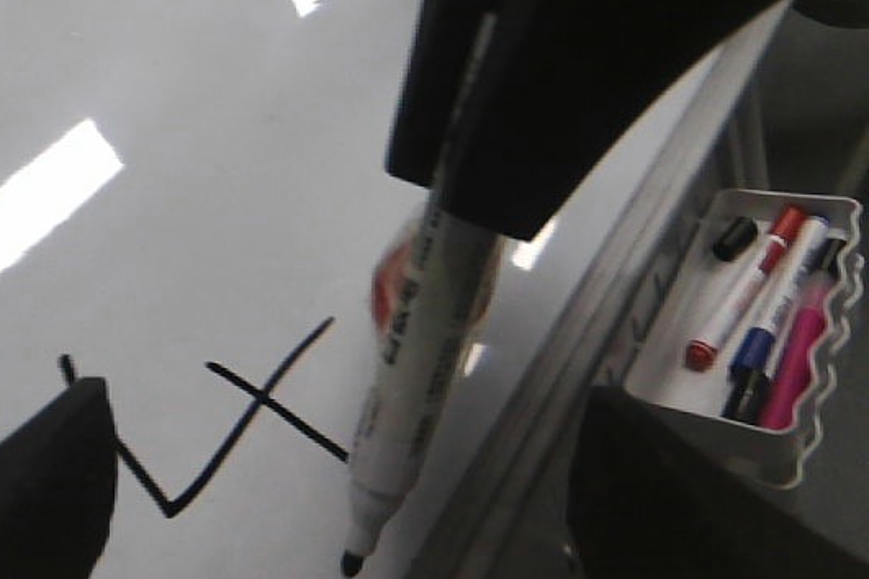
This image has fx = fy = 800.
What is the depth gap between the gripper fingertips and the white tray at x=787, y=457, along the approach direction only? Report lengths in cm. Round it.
23 centimeters
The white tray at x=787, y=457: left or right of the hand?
right
